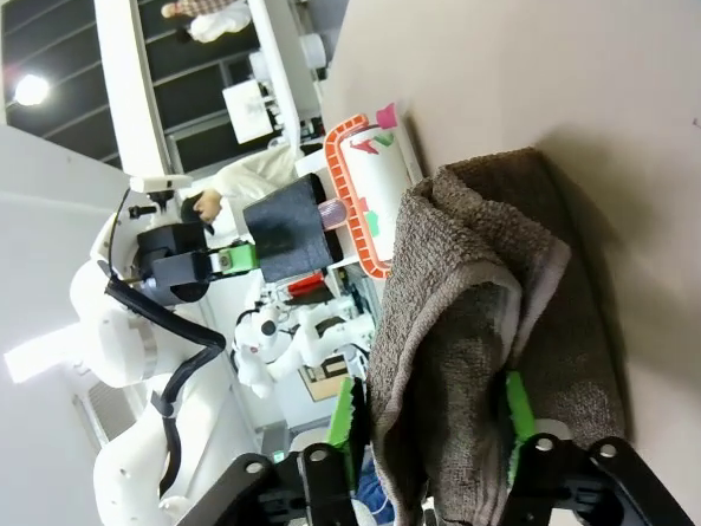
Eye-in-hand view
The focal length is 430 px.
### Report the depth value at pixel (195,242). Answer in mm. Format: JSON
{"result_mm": 438}

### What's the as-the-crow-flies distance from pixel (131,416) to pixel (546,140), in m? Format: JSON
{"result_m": 3.248}

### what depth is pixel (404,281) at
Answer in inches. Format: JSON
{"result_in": 5.3}

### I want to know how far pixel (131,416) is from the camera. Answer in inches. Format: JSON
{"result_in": 106.6}

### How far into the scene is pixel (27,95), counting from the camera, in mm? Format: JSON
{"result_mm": 3547}

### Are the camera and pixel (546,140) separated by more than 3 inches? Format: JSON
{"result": true}

